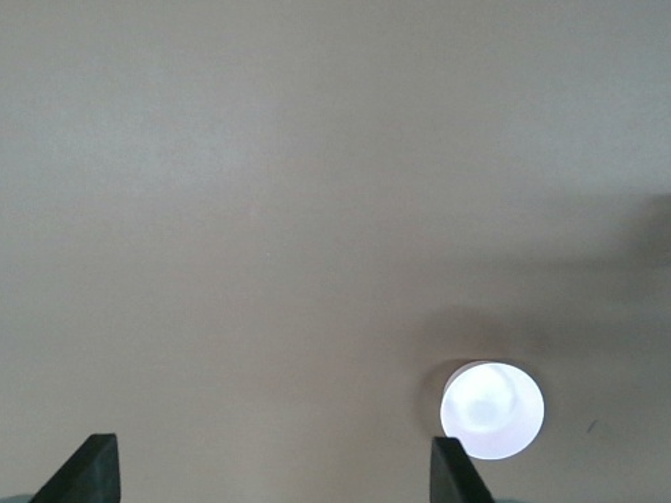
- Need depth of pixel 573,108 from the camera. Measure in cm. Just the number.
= 61.8
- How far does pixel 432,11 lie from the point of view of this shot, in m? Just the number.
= 0.605
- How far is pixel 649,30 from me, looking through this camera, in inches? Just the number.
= 24.0
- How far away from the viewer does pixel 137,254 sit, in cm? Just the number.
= 63.4
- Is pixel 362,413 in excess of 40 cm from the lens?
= Yep.
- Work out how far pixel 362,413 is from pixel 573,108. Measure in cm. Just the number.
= 43.5
